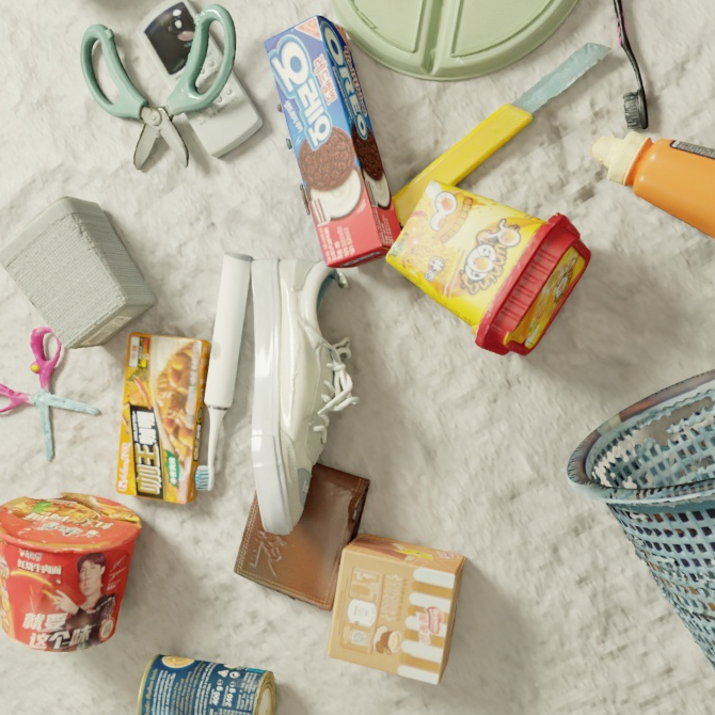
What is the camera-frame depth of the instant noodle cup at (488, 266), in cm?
78.5
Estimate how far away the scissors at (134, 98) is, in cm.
89.5
